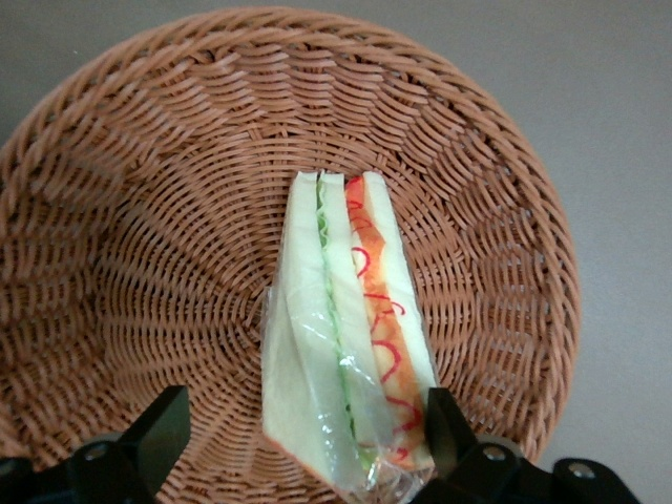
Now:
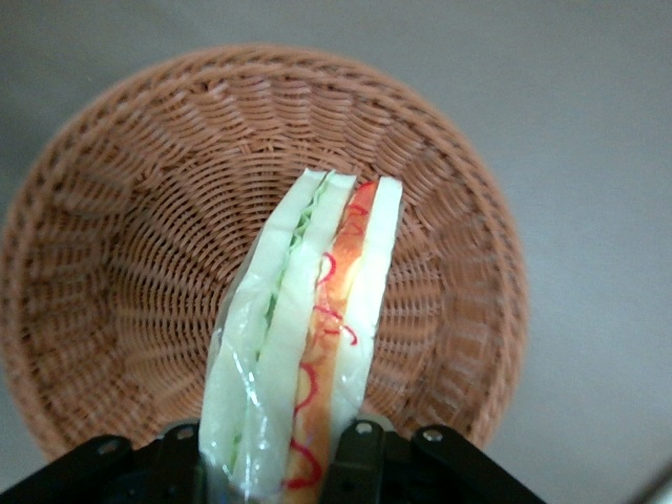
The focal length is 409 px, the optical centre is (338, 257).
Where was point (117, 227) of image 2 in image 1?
[106, 222]
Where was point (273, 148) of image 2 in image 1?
[287, 133]
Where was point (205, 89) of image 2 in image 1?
[211, 60]
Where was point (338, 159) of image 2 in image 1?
[361, 146]
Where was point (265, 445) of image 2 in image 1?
moved
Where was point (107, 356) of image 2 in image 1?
[94, 370]
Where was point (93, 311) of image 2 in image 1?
[78, 318]
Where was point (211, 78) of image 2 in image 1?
[219, 45]
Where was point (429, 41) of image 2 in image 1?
[464, 14]
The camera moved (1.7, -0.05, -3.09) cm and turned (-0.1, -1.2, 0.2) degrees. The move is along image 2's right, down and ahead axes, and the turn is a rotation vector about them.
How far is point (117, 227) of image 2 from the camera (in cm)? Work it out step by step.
Match in image 1: (106, 222)
Lens distortion: small
Without the rotation = (106, 222) rotated by (0.1, 1.2, -0.2) degrees = (117, 222)
Disparity in y = 222 - 227 = -5 px, too small to triangulate
Estimated depth ≈ 25.5 cm
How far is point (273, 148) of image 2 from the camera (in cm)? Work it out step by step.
Match in image 1: (287, 133)
Lens distortion: small
Without the rotation = (287, 133) rotated by (0.1, 1.2, -0.2) degrees = (295, 133)
Disparity in x = 295 - 273 = 22 px
Pixels from centre = 295 - 338 = -43 px
Depth = (focal length × move right - pixels from centre × move ahead) / disparity = (409 × 1.7 - (-43) × (-3.09)) / 22 = (695.3 - 132.87) / 22 = 562.43 / 22 = 25.6 cm
